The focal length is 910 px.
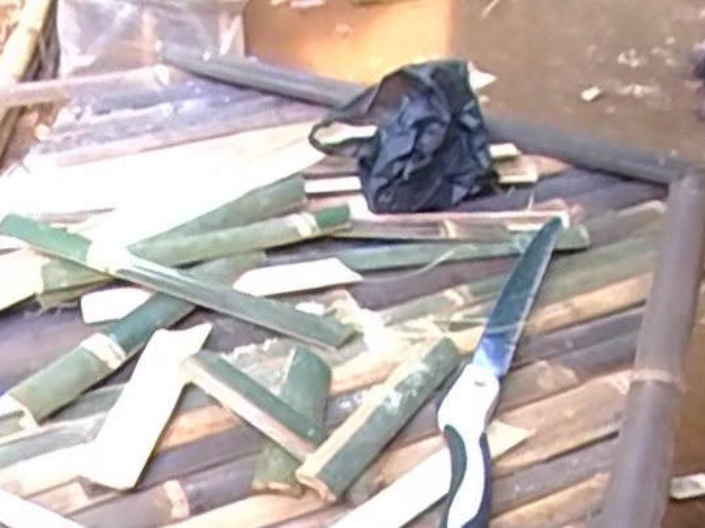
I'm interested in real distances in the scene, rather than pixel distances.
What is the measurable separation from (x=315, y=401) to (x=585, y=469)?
0.779 ft

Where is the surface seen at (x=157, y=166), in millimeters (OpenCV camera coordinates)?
(-250, -125, 1164)

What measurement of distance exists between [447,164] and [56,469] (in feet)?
1.757

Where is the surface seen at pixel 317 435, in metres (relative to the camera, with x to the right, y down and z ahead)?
(-0.030, 0.145, 0.768)

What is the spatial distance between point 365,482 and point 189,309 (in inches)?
9.97

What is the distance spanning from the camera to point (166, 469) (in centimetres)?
76.0

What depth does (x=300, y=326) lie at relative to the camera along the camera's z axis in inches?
34.25

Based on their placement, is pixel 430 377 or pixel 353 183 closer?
pixel 430 377

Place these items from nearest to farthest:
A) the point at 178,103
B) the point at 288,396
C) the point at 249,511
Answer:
the point at 249,511 < the point at 288,396 < the point at 178,103

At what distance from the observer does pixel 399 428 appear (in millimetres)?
795

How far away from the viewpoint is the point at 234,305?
2.872ft

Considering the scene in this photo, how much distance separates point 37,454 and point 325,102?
622 millimetres

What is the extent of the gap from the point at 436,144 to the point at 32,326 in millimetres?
472

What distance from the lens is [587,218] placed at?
1.033 m

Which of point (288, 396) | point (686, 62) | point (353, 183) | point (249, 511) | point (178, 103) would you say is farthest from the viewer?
point (686, 62)

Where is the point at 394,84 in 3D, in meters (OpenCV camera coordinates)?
(0.049, -0.210, 1.060)

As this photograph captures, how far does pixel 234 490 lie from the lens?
2.393 ft

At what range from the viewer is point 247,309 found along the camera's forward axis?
2.873 ft

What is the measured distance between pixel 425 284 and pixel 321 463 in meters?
0.270

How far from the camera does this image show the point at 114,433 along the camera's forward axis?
75.8 cm

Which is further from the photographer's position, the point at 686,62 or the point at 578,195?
the point at 686,62

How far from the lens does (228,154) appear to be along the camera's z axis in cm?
112.4

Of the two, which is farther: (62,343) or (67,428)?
(62,343)
